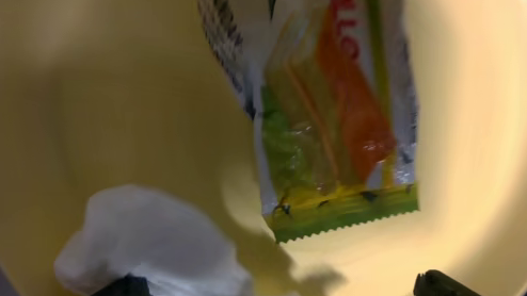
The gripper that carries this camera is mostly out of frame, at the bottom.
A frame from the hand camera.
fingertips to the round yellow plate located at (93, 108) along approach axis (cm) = 1.9
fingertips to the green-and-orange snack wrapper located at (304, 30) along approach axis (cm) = 2.1
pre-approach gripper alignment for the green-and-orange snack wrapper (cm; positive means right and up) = (0.7, 6.5)
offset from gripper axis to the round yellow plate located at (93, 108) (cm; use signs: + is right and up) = (-4.9, 4.6)
